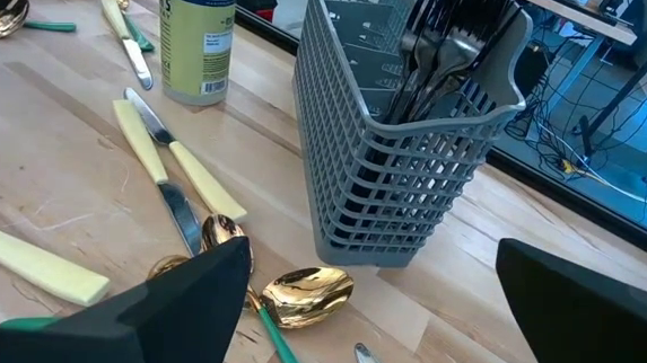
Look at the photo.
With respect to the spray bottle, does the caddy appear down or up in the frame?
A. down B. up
A

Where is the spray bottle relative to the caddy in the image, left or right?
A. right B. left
B

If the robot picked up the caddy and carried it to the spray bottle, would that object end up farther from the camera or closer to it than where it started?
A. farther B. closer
A

